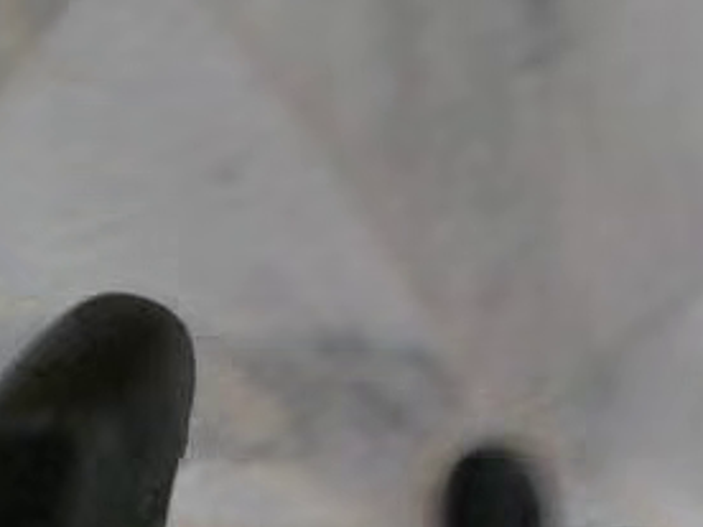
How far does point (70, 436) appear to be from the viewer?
7.5 cm

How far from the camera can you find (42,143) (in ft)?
2.013

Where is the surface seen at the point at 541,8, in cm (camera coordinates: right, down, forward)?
(11.4, -15.2, 62.0)

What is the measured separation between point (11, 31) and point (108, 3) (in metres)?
0.057

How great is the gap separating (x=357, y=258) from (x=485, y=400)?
0.374ft

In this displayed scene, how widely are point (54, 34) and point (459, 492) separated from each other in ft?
1.166

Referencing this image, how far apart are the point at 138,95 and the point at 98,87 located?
0.92 inches

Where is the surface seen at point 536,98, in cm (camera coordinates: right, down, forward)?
(11.1, -9.9, 61.9)

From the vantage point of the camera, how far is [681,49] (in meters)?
0.621

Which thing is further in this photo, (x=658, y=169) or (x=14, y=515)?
(x=658, y=169)

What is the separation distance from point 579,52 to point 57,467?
0.588 metres

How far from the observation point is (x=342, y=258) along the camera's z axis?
2.012 ft

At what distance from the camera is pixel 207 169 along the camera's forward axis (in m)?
0.614

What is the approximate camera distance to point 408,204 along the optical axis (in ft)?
2.019

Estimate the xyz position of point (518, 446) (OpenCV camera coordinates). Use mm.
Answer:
(100, 110, 612)

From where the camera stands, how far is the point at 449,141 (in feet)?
2.024

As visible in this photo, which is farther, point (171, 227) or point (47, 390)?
point (171, 227)

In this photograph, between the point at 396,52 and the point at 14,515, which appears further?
the point at 396,52

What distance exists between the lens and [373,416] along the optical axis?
0.611m

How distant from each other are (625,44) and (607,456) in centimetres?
24.9

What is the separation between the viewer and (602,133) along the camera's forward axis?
0.619 meters
